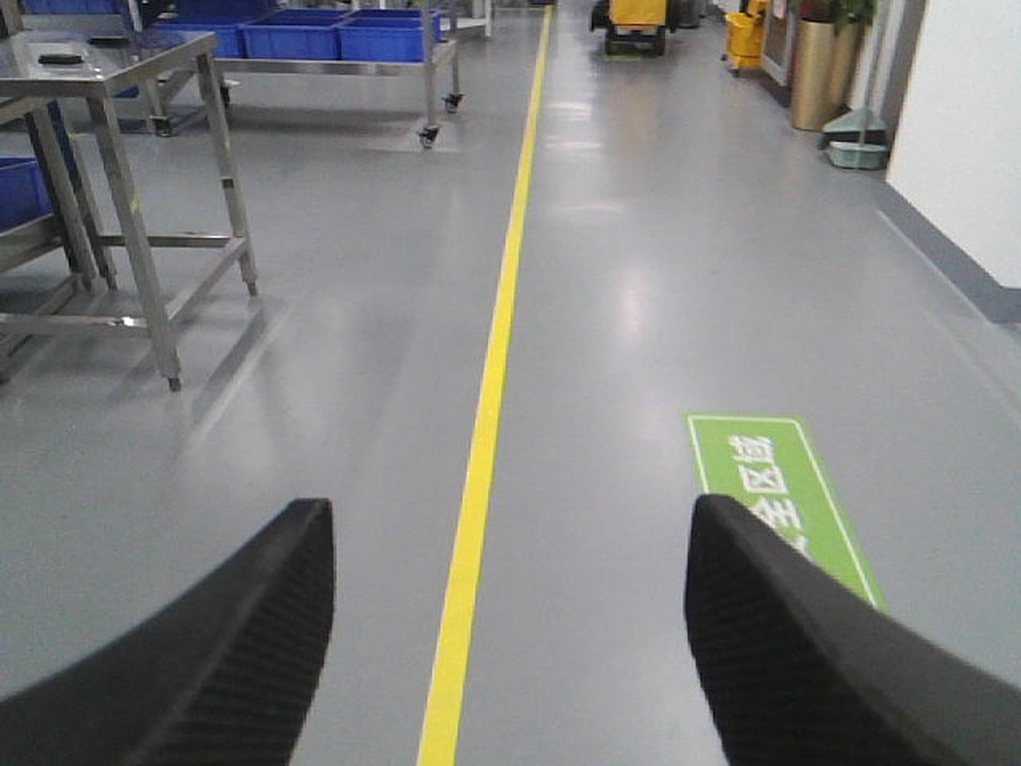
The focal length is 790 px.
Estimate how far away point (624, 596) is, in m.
1.47
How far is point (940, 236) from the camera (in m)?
2.76
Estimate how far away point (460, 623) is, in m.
1.41
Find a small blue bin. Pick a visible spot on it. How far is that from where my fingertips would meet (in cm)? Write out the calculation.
Where the fingertips would meet: at (510, 551), depth: about 12.0 cm
Small blue bin: at (23, 190), depth: about 236.2 cm
Ahead = object depth - fingertip depth = 236.2 - 12.0 = 224.2 cm
Right of the fingertips: about -144.7 cm
Down from the fingertips: about -52.0 cm
Straight-line distance = sqrt(ahead^2 + right^2 + down^2) = sqrt(224.2^2 + (-144.7)^2 + (-52.0)^2) = 271.9 cm
